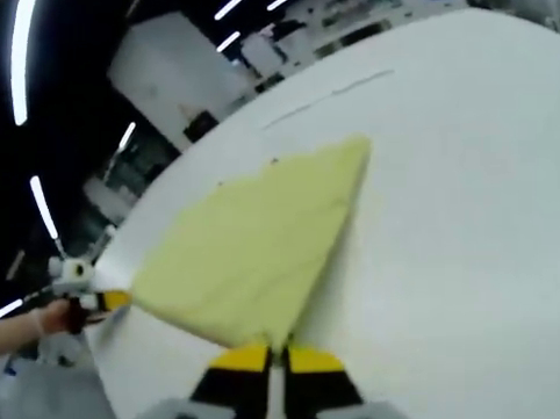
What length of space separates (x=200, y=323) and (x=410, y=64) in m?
0.439

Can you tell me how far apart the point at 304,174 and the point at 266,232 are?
73mm

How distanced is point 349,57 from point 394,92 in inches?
17.56

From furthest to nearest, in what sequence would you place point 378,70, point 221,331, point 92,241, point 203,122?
point 92,241
point 203,122
point 378,70
point 221,331

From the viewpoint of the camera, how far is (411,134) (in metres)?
0.182

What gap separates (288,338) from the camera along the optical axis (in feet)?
0.392

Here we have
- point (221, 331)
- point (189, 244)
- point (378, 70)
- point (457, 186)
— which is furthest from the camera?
point (378, 70)

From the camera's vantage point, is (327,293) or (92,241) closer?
(327,293)

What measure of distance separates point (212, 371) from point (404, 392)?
7.8cm

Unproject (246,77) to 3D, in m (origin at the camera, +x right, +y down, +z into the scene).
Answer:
(-0.360, -1.515, 2.462)

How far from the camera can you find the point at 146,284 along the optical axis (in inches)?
12.29

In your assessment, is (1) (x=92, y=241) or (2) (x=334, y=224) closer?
(2) (x=334, y=224)

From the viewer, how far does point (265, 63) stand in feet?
7.323

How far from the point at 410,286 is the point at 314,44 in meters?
2.551

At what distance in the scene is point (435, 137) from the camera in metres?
0.159

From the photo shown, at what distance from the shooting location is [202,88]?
8.873 feet

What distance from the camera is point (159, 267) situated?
32.3cm

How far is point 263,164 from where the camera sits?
1.149ft

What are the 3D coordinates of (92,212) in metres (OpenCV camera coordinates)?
(-4.282, -0.011, 4.375)

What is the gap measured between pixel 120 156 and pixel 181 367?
19.332ft

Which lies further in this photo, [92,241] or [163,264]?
[92,241]

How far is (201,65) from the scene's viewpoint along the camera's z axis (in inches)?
108.93

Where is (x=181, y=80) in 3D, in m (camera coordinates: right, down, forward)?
(-1.167, -1.597, 2.496)
